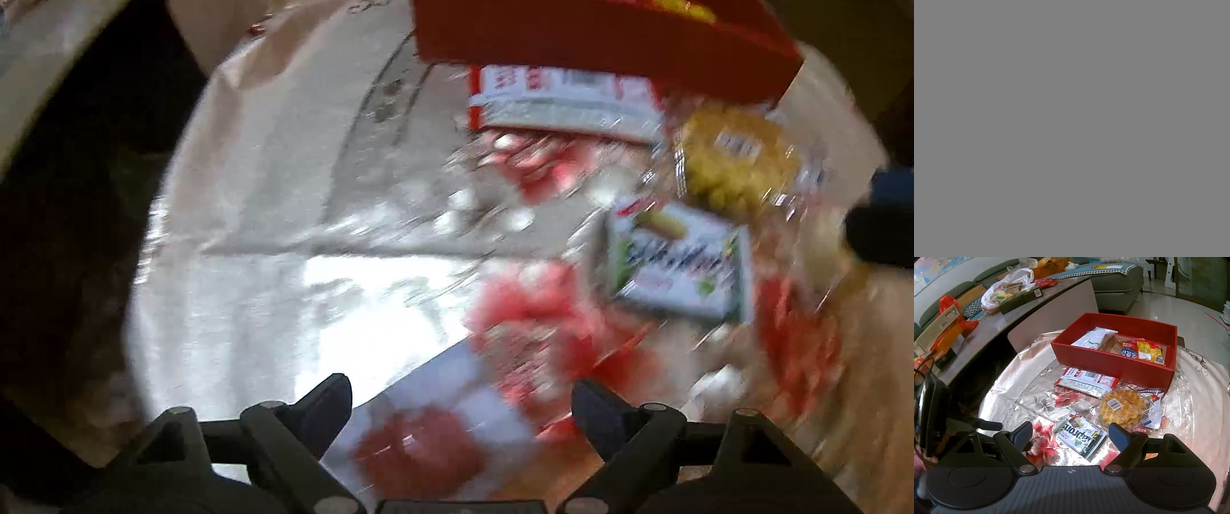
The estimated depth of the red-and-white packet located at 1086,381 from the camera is 0.324 m.
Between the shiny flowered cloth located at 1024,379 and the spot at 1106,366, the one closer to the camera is the spot at 1106,366.
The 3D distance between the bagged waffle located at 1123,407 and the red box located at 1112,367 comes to 0.102 m.
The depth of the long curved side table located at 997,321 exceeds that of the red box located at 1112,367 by 0.188 m.
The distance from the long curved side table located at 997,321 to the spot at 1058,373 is 0.354 m.
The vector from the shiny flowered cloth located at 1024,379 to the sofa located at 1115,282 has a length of 0.762 m.
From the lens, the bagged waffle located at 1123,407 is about 0.227 m away.
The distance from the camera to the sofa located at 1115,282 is 0.688 m.
